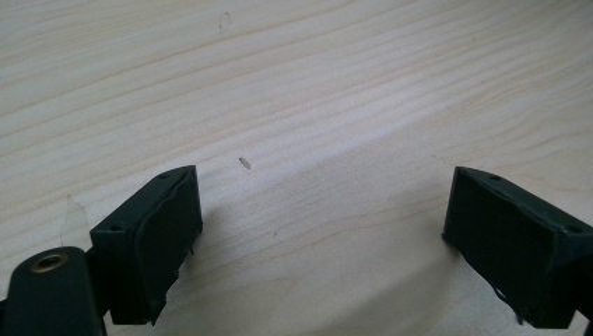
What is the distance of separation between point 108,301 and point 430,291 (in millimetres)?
85

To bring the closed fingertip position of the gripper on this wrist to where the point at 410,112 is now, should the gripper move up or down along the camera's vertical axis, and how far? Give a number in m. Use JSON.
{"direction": "up", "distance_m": 0.029}

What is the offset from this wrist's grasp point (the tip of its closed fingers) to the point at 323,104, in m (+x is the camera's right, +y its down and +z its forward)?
(0.001, -0.033, 0.013)

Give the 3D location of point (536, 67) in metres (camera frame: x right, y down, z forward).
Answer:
(0.109, -0.045, 0.135)

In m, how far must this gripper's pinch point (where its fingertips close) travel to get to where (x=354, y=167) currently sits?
0.013

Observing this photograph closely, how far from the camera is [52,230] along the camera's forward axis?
0.333 feet

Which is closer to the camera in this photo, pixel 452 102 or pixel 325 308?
pixel 325 308

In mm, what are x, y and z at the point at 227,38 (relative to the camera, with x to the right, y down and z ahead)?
(-32, -62, 145)

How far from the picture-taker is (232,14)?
15.3 cm

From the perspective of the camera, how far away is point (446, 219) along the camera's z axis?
0.323ft

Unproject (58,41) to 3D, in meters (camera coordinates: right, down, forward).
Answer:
(-0.114, -0.061, 0.145)

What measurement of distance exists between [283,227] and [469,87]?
0.100 m

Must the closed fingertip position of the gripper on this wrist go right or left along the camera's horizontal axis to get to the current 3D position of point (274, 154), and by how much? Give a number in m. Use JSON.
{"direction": "left", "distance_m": 0.018}

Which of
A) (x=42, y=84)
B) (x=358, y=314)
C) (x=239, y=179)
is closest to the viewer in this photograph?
(x=358, y=314)

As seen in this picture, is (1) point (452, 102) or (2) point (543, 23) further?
(2) point (543, 23)

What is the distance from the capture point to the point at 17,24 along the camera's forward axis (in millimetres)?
151

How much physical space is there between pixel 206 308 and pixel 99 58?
124 mm

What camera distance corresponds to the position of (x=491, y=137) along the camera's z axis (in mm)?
117

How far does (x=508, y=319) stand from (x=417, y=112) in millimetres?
77

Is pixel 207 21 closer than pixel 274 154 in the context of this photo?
No

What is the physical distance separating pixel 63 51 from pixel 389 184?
15.9 centimetres

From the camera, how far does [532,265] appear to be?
0.058 m

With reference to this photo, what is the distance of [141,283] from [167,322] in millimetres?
35

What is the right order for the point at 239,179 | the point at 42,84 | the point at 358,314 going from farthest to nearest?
the point at 42,84 → the point at 239,179 → the point at 358,314

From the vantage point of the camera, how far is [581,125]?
0.120 meters

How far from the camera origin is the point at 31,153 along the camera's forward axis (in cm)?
11.6

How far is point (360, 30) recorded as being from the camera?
14.7 cm
